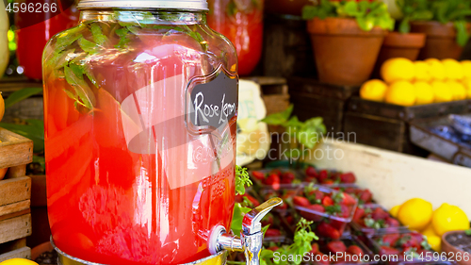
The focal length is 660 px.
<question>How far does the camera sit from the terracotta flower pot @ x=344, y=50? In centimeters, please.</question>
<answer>About 140.4 centimeters.</answer>
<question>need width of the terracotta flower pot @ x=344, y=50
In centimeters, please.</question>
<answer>Close to 16.8 centimeters.</answer>
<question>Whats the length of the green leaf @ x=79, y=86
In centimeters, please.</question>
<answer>It measures roughly 5.5 centimeters.</answer>
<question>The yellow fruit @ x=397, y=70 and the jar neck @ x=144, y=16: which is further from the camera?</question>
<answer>The yellow fruit.</answer>
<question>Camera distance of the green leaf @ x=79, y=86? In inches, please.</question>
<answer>28.9 inches or so.</answer>
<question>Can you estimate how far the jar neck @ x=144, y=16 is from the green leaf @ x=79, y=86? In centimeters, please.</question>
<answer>Best guess: 10.7 centimeters.</answer>
